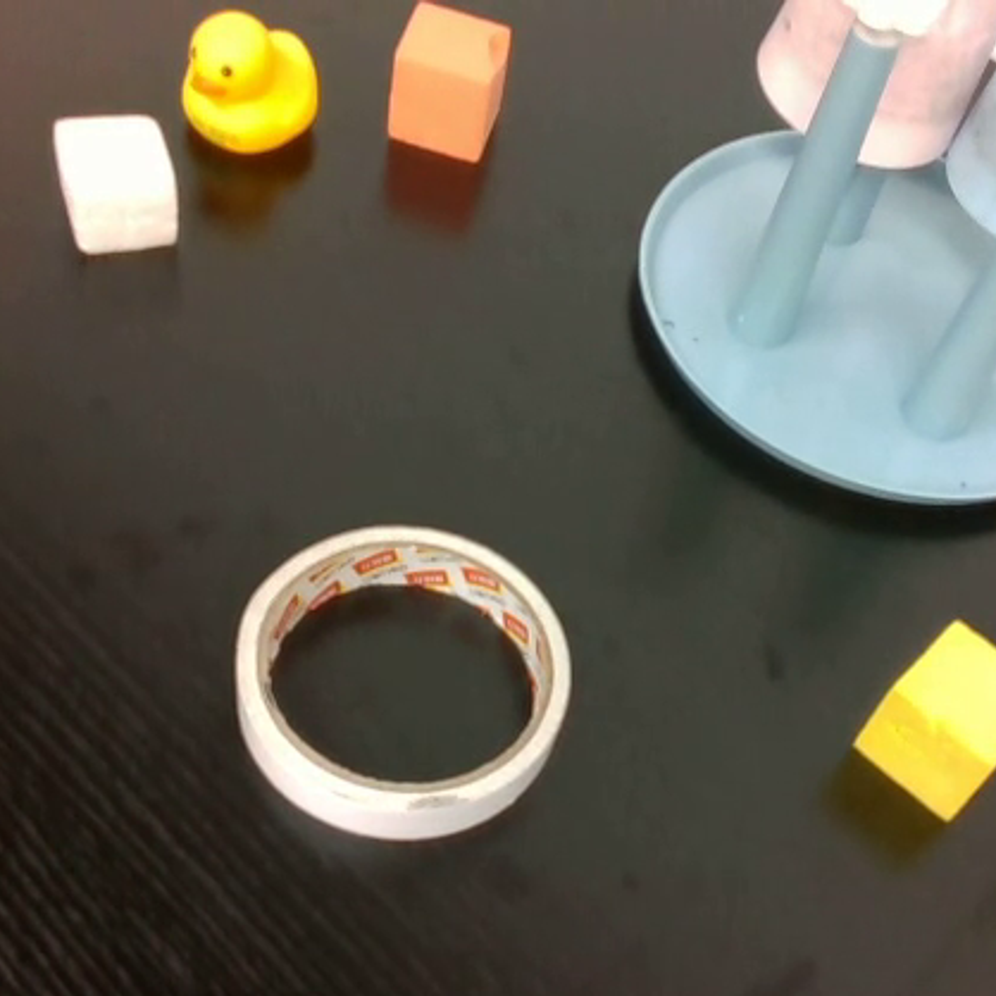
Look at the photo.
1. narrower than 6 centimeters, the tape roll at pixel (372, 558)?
no
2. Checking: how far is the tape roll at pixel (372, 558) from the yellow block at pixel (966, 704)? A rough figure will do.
16 centimeters
